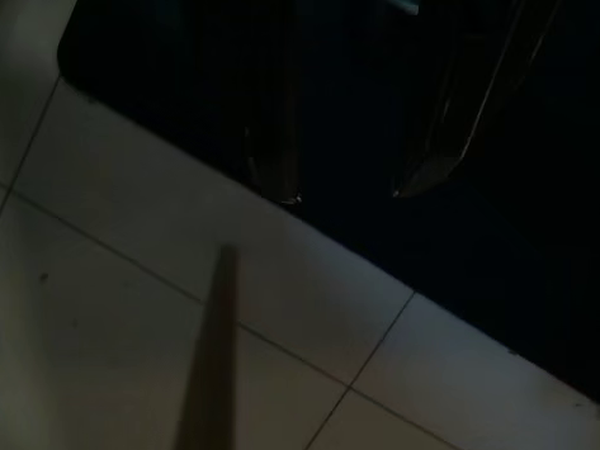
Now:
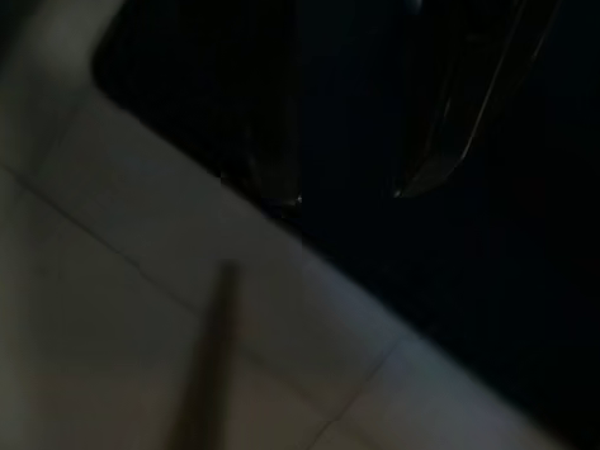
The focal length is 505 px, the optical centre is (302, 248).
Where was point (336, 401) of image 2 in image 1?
[349, 371]
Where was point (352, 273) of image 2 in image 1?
[349, 241]
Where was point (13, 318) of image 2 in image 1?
[17, 326]
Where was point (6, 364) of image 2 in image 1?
[17, 372]
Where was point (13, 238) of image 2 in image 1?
[5, 247]
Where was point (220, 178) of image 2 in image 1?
[204, 160]
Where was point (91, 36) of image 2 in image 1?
[54, 28]
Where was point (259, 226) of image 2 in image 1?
[250, 205]
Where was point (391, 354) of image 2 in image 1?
[398, 319]
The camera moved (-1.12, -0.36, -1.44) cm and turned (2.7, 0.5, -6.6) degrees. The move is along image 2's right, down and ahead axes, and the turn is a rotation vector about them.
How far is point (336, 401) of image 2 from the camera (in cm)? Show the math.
Same point in image 1: (349, 371)
Lens distortion: small
With the camera's turn undone = (349, 371) rotated by (-2.7, -0.5, 6.6) degrees = (329, 401)
Disparity in x = 329 - 336 = -7 px, too small to triangulate
Depth by eye ≈ 74.8 cm
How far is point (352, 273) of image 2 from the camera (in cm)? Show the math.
Same point in image 1: (349, 241)
Lens distortion: small
With the camera's turn undone = (349, 241) rotated by (-2.7, -0.5, 6.6) degrees = (344, 270)
Disparity in x = 344 - 352 = -8 px, too small to triangulate
Depth by eye ≈ 71.0 cm
